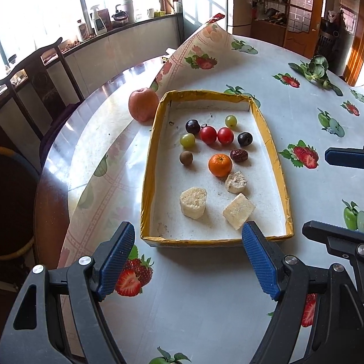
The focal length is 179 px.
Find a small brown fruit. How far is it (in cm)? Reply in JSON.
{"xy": [186, 158], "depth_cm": 27.7}
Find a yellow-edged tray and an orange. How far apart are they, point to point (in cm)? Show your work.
Yellow-edged tray: pixel (272, 149), depth: about 25.8 cm
Orange: pixel (220, 165), depth: about 25.2 cm
Offset across the image: about 9.2 cm
Depth offset = 25.8 - 25.2 = 0.6 cm
Distance = sqrt(offset across the image^2 + depth offset^2) = sqrt(9.2^2 + 0.6^2) = 9.2 cm
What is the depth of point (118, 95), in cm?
50.4
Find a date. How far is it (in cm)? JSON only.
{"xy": [239, 155], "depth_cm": 27.4}
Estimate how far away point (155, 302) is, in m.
0.183
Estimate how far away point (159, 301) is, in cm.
18.4
